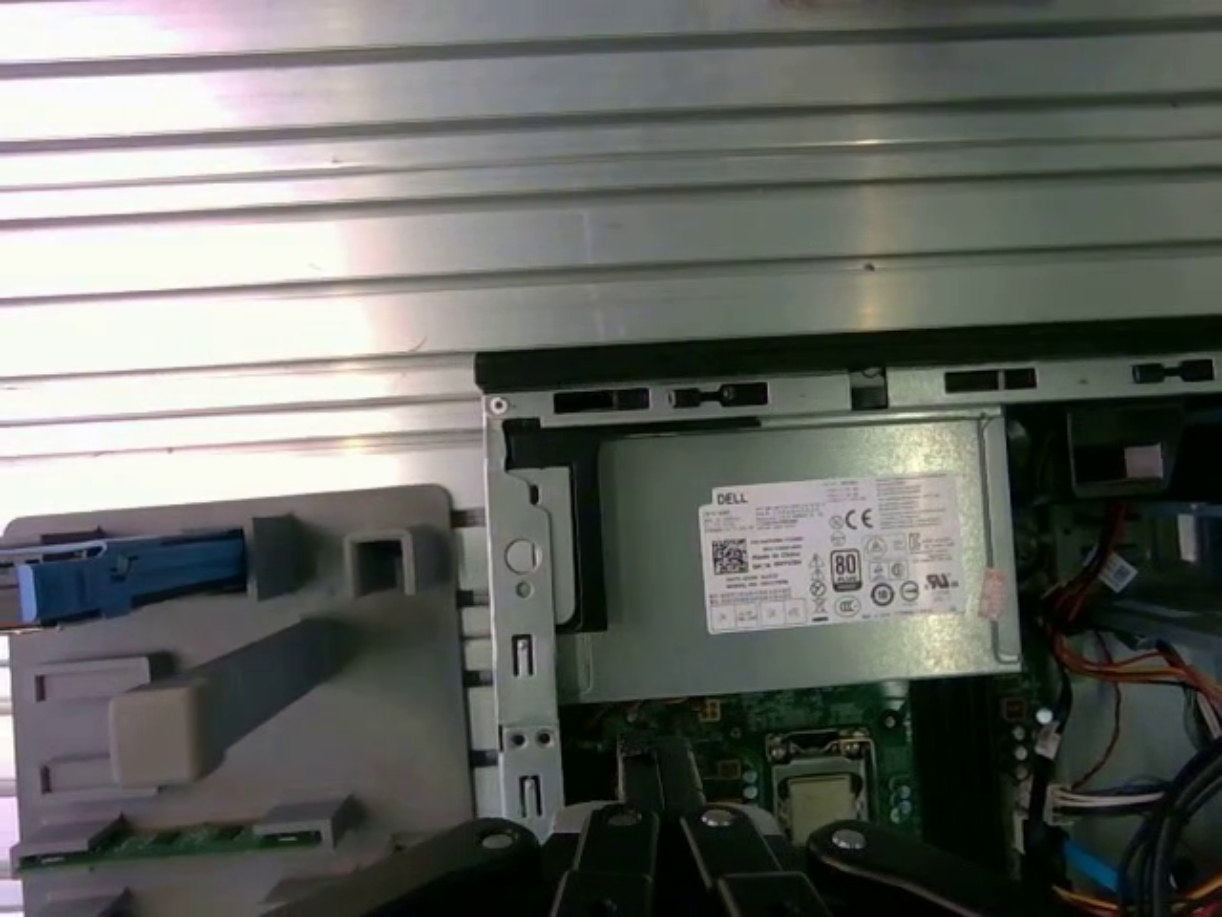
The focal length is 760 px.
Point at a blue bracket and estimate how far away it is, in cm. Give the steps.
Pixel: (104, 577)
Edges: (121, 539), (130, 609)
Apparent size = √((130 - 121)² + (609 - 539)²) = 71 px
Actual size ≈ 2.4 cm
Distance from the camera = focal length · actual size / apparent size = 760 · 2.4 / 71 = 25.7 cm
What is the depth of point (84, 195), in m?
0.38
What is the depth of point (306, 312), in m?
0.38
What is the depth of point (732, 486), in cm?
22.1
